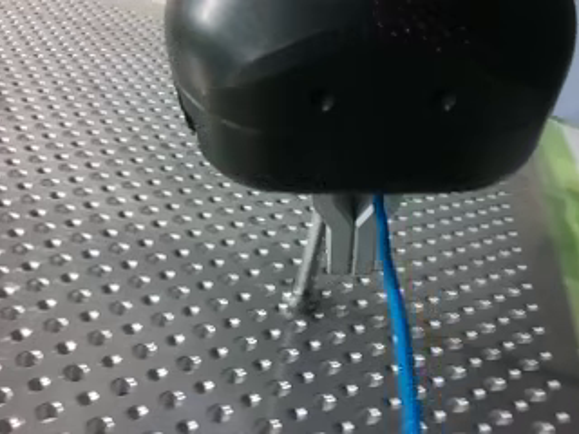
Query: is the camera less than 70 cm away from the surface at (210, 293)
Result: Yep.
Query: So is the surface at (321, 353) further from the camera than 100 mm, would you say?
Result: Yep.
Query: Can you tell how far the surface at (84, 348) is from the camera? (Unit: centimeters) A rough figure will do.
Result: Close to 23 cm.
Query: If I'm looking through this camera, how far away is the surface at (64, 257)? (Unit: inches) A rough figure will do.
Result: Depth: 11 in.
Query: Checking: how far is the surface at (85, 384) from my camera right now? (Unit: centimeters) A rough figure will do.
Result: Estimated at 22 cm.
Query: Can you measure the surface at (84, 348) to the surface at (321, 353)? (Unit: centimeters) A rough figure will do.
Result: Looks like 10 cm.
